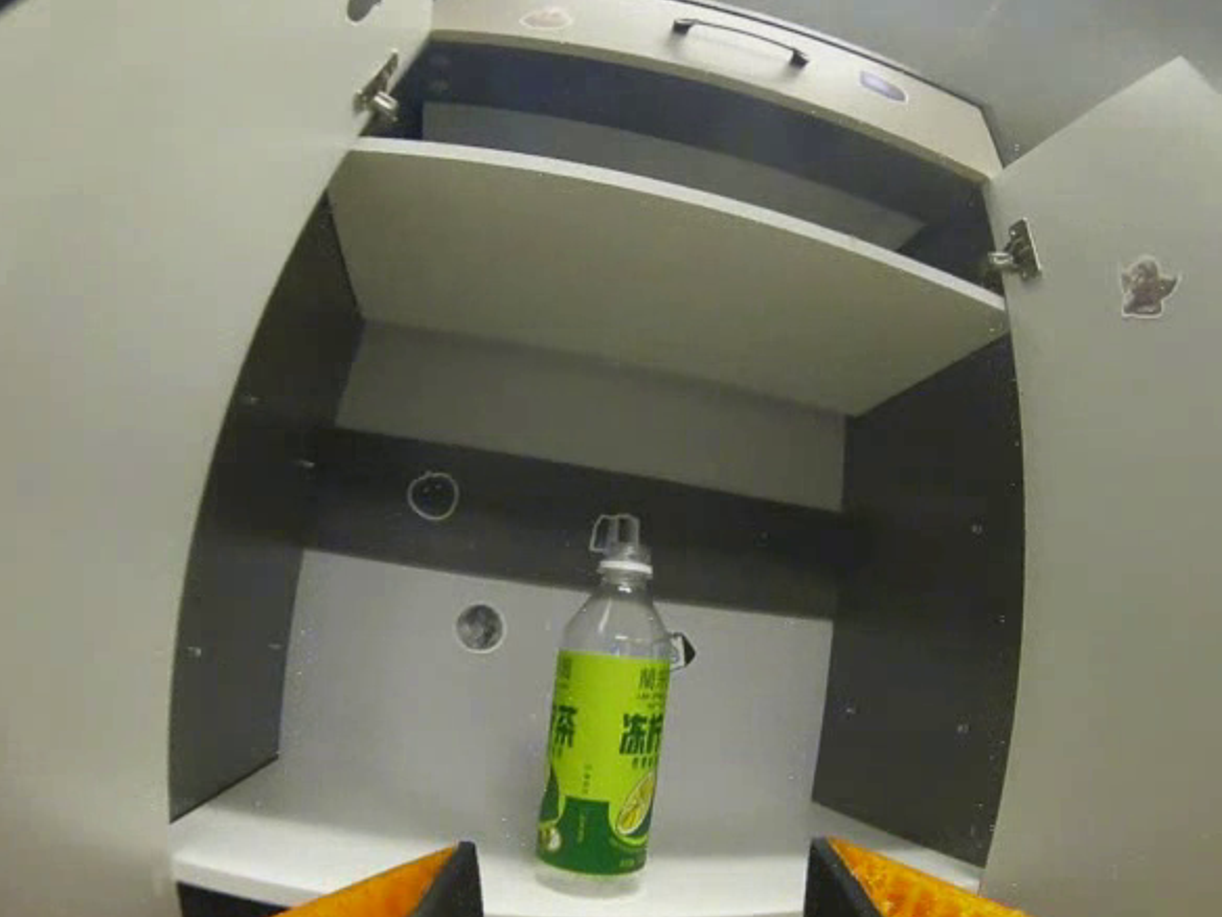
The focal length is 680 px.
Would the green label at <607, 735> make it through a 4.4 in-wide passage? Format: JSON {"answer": true}
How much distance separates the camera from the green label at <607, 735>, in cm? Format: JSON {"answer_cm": 31.3}
